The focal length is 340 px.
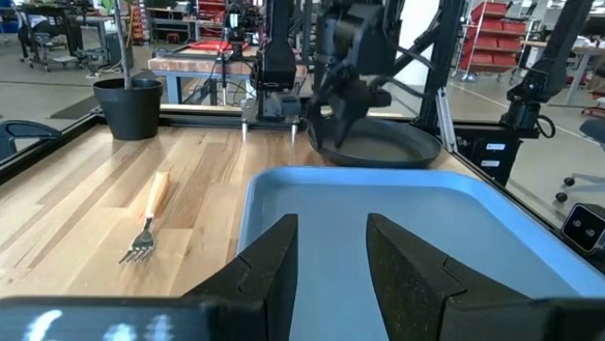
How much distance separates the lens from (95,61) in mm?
4976

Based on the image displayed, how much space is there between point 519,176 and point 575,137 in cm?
161.8

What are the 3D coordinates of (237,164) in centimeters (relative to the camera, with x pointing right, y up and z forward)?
(-11.0, 1.0, 57.1)

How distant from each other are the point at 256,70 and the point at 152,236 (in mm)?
435

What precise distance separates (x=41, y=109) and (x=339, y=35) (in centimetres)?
380.7

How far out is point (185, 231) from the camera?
392 mm

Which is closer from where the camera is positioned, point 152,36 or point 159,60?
point 159,60

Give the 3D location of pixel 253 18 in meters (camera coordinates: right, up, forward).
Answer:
(-0.239, 0.740, 1.630)

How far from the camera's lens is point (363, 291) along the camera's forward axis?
319 mm

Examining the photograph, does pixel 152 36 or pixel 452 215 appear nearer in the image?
pixel 452 215

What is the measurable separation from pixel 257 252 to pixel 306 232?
0.330m

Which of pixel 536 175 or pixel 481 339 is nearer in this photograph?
pixel 481 339

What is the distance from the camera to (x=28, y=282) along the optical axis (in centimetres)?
30.7

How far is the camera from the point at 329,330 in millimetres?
278

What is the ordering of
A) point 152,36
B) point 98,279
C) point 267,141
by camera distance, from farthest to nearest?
point 152,36 > point 267,141 > point 98,279

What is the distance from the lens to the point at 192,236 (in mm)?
384

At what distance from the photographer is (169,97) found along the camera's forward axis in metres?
1.710

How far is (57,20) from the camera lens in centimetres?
474.5

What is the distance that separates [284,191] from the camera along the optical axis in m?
0.493

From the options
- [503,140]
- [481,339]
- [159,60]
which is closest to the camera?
[481,339]

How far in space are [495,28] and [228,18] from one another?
3959 millimetres

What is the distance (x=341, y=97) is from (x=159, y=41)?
4.741 meters

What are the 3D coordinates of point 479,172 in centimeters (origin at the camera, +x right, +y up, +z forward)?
(31.0, -0.4, 58.2)
